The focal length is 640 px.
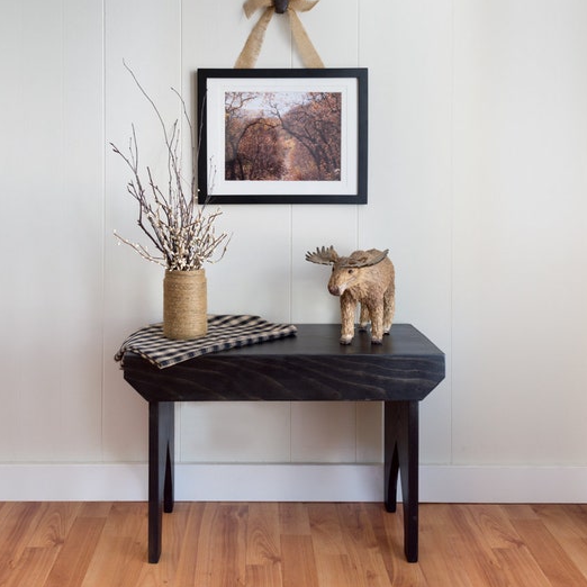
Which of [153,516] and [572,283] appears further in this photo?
[572,283]

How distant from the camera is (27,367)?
7.90 feet

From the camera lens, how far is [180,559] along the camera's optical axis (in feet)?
6.60

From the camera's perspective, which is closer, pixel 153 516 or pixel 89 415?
pixel 153 516

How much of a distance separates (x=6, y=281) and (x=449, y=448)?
1773 millimetres

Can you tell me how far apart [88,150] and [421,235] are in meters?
1.27

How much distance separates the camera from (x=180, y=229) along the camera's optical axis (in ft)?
6.74

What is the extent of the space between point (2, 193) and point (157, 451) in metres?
1.13

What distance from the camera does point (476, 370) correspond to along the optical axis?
8.03 ft

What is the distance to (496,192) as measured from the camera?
239 centimetres

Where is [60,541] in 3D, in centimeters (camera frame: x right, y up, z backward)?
(-77, -81, -212)

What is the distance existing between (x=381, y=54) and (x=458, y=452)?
1510mm

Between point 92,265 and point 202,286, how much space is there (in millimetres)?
552

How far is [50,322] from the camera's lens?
7.86ft

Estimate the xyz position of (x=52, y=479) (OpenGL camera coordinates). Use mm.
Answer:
(-903, -696, -2412)

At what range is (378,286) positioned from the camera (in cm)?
210

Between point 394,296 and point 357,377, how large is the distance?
400 millimetres

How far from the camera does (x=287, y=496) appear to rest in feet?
7.99

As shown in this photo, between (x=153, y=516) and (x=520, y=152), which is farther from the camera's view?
(x=520, y=152)

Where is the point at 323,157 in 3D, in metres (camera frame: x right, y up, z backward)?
(0.11, 0.50, -2.35)

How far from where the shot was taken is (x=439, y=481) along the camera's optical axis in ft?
8.03
